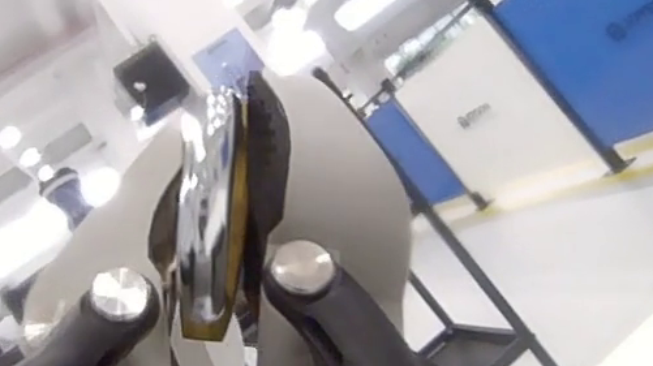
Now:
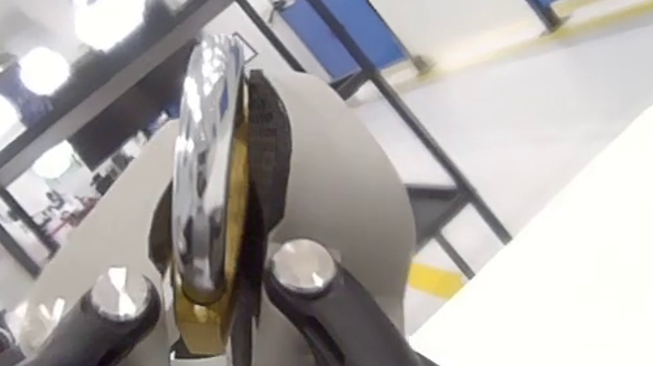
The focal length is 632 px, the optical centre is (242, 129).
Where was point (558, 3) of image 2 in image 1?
[622, 145]
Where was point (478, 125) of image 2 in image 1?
[539, 267]
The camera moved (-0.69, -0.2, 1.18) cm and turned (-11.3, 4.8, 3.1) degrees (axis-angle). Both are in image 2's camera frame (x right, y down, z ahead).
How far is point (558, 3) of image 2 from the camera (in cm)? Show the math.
Match in image 1: (622, 145)
Lens distortion: small
Without the rotation = (622, 145) rotated by (11.3, -4.8, -3.1) degrees = (556, 3)
Parallax in x = 556 - 558 = -2 px, too small to triangulate
Estimated depth: about 321.7 cm
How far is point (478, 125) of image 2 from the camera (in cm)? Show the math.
Match in image 1: (539, 267)
Lens distortion: small
Without the rotation = (539, 267) rotated by (11.3, -4.8, -3.1) degrees = (475, 124)
Parallax in x = 475 - 478 = -3 px, too small to triangulate
Estimated depth: about 307.2 cm
